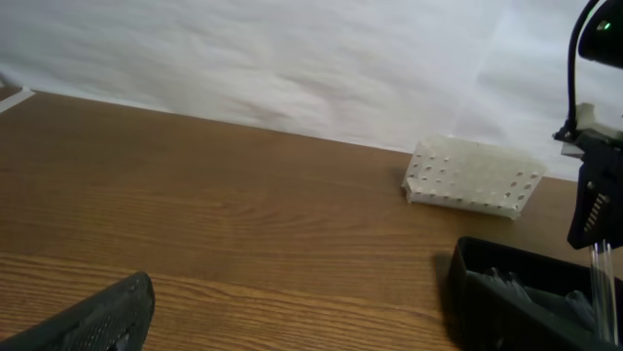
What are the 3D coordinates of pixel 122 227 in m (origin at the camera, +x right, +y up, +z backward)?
(-0.199, -0.056, -0.341)

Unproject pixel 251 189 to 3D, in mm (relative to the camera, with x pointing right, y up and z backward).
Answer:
(-75, -19, -445)

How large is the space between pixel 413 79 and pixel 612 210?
0.377 meters

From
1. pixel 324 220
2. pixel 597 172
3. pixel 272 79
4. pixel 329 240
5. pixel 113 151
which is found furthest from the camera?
pixel 272 79

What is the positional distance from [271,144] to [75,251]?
13.50 inches

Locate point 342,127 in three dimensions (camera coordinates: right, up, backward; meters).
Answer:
(0.075, 0.098, -0.630)

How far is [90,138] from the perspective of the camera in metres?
0.490

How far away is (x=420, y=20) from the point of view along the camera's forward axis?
53.1cm

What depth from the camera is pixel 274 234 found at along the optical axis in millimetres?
373

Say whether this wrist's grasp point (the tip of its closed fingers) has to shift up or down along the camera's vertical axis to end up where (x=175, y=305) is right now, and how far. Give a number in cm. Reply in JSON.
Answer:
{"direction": "down", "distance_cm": 7.7}

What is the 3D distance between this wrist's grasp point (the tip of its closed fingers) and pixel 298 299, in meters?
0.220

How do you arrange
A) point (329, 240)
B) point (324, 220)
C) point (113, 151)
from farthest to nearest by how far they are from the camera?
point (113, 151) → point (324, 220) → point (329, 240)

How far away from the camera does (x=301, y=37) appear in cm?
55.3

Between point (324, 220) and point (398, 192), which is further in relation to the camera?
point (398, 192)

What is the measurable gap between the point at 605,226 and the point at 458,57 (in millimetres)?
378

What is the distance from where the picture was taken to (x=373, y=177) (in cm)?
53.2

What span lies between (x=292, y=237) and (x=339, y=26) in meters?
0.377

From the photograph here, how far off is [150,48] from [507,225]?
0.673 m

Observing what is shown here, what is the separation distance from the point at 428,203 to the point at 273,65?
36.2 centimetres

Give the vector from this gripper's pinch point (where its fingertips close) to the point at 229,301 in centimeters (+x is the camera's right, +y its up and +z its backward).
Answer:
(-6.9, -7.8, -18.9)

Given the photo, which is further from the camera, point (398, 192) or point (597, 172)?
point (398, 192)

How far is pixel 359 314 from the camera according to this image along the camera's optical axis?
0.297 m

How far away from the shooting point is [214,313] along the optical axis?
0.273 m

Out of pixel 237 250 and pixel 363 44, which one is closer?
pixel 237 250

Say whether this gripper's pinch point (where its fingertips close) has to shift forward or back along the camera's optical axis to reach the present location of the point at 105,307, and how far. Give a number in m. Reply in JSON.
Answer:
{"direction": "back", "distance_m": 0.020}

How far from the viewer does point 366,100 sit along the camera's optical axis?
60.1 cm

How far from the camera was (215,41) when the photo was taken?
56.3 centimetres
